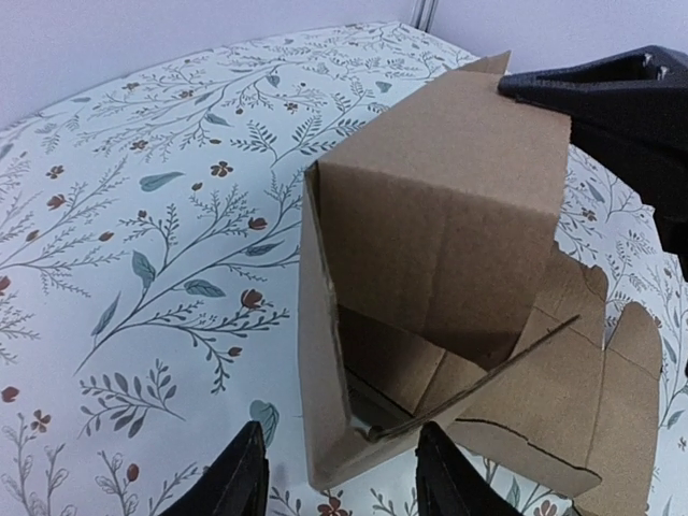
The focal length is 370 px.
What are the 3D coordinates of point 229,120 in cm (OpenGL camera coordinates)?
(-9.4, 11.1, -28.7)

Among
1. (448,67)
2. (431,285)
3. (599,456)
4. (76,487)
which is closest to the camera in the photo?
(431,285)

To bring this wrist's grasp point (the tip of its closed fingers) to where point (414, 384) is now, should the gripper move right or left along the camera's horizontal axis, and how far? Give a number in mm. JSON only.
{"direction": "right", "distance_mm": 30}

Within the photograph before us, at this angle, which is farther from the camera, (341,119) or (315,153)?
(341,119)

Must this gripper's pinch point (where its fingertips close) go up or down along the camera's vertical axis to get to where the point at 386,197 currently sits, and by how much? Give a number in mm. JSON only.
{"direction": "up", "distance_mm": 65}

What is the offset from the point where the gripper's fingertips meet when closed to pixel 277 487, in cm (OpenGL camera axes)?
(-2.6, -4.4, -3.6)

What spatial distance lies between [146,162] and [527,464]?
30.3cm

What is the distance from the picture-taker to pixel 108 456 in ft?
0.40

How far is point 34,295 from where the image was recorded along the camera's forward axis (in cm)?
16.0

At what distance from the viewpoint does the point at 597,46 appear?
1.357ft

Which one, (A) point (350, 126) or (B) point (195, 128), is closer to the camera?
(B) point (195, 128)

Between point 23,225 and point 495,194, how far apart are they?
0.917 feet

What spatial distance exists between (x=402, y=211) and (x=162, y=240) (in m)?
0.17

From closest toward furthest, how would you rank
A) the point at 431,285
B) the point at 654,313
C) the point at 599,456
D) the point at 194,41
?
the point at 431,285
the point at 599,456
the point at 654,313
the point at 194,41

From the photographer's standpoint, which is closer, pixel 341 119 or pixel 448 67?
pixel 341 119

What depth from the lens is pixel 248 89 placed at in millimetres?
327

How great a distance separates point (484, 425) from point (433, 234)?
106mm

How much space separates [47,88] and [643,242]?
2.055 ft

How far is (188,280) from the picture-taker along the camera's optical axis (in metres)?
0.18

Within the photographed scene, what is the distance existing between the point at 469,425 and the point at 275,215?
160mm

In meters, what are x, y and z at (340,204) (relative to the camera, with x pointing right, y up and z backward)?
(0.000, 0.012, -0.089)

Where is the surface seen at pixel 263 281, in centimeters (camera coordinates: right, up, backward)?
(-4.1, -1.6, -19.3)

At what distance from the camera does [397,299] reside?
0.10 meters

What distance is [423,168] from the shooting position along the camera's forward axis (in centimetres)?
7.8

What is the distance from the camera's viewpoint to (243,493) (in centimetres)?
6.9

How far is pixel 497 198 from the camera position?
2.70 inches

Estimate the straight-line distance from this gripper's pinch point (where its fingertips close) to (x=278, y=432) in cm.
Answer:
6.3
